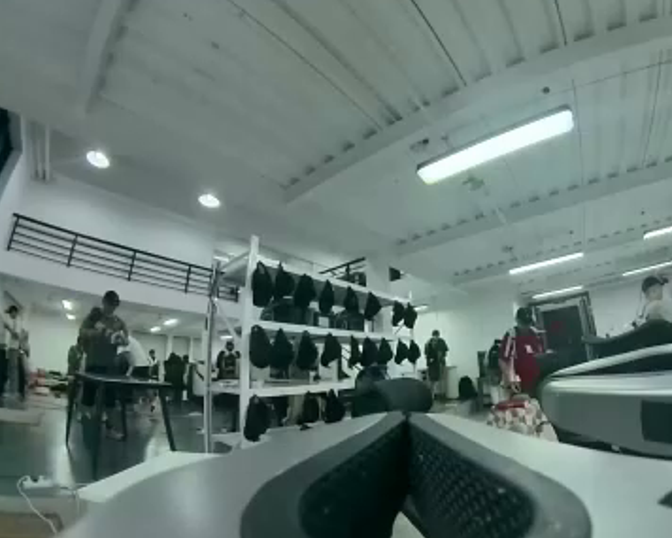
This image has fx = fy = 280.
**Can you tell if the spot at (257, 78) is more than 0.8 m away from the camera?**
yes

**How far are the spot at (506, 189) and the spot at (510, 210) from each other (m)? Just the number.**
0.47

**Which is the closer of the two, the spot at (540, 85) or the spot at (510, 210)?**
spot at (540, 85)

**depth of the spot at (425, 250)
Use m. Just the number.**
4.35

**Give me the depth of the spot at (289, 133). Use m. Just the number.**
2.25

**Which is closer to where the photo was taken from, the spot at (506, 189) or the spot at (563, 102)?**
spot at (563, 102)

